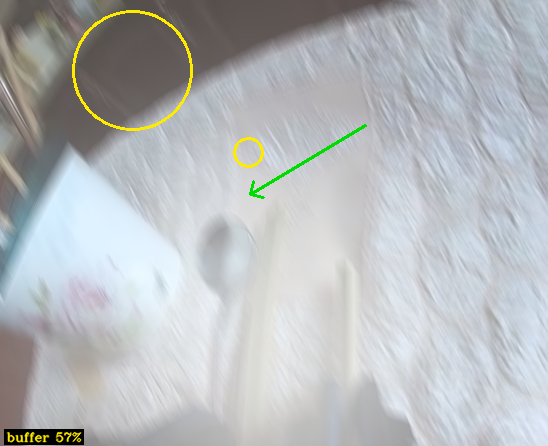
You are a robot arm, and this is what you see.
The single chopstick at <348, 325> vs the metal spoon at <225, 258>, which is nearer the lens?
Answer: single chopstick
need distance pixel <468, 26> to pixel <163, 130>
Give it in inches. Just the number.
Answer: 9.3
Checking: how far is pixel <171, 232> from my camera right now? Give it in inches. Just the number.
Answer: 10.2
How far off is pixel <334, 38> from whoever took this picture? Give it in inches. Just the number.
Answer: 7.2
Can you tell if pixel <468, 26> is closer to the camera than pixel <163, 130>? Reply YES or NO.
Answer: YES
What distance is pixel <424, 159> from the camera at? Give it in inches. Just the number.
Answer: 5.8
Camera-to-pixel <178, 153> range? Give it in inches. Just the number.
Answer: 10.4
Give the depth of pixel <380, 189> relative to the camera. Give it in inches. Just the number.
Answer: 6.1
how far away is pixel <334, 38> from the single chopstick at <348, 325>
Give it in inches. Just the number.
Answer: 6.5
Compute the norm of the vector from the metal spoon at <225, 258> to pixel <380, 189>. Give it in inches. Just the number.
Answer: 3.4
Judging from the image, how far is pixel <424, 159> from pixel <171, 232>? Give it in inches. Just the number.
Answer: 7.5
